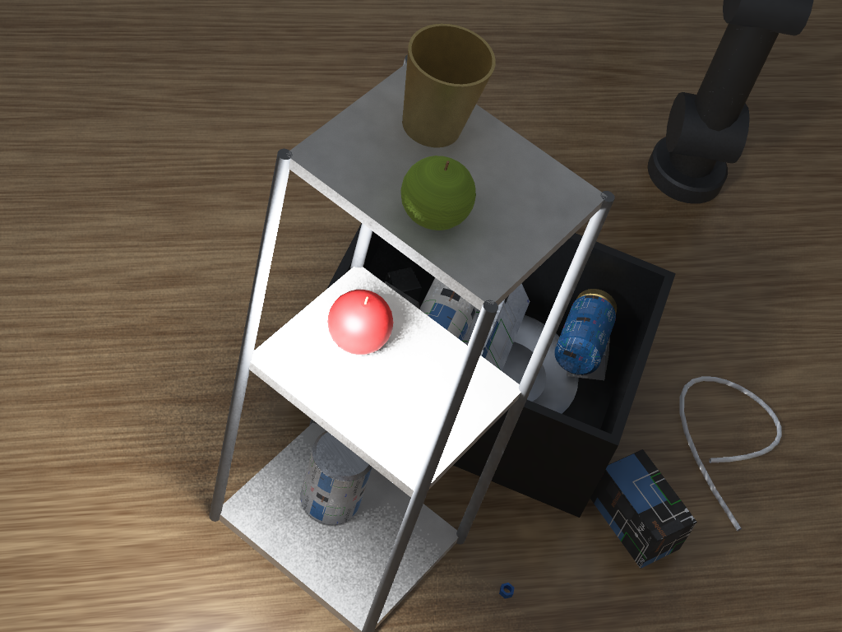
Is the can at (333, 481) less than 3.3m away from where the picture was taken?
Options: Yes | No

Yes

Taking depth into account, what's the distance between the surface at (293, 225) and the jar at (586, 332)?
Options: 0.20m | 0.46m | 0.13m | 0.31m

0.46m

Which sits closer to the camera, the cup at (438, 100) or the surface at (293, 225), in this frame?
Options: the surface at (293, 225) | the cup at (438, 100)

the cup at (438, 100)

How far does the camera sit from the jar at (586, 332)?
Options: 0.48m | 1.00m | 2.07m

2.07m

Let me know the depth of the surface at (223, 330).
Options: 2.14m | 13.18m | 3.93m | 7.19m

2.14m

